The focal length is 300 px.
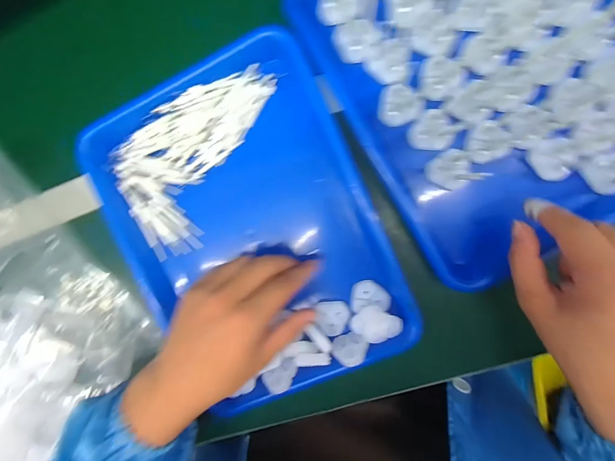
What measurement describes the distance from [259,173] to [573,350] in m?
0.30

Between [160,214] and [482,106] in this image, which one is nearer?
[482,106]

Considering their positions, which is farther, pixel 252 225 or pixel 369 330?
pixel 252 225

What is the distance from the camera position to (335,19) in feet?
0.91

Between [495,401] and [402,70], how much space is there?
360 mm

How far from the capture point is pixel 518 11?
26.2cm

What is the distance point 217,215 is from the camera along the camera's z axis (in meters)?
0.33

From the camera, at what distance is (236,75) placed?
29.9 cm

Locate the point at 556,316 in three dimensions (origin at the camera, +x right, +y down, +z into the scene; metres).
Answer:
(0.178, 0.061, 0.218)

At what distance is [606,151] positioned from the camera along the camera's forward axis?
27.5cm

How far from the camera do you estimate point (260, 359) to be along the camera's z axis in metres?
0.25

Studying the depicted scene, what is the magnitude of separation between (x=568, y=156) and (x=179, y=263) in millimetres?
393

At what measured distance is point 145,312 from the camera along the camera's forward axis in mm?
321

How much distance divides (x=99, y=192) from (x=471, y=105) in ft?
1.23

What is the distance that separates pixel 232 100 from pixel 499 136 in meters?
0.25

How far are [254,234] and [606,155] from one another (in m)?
0.34

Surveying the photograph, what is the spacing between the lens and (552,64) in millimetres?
261

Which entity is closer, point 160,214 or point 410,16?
point 410,16

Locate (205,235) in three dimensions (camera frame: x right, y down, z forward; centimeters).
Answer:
(-11.1, 0.5, 33.0)

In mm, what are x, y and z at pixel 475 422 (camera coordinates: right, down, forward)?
(171, 196, 311)

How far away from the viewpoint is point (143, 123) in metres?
0.32
